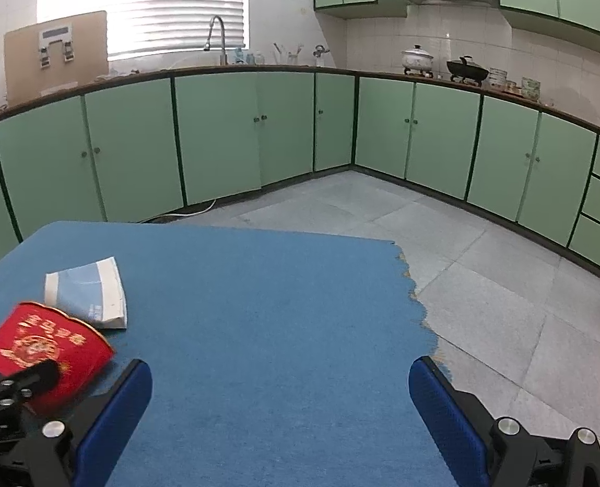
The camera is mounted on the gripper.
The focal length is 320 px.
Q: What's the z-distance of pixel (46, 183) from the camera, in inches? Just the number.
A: 41.5
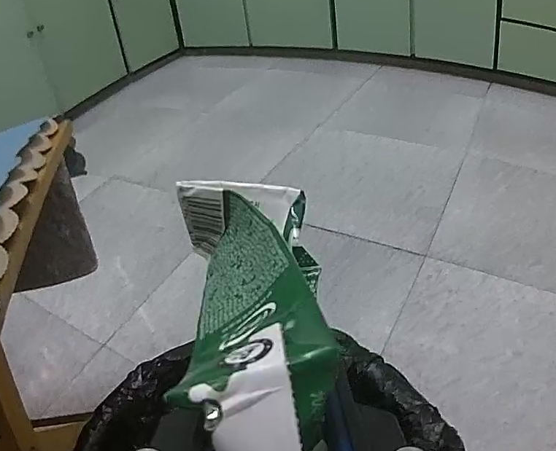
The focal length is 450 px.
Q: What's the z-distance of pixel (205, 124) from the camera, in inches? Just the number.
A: 62.6
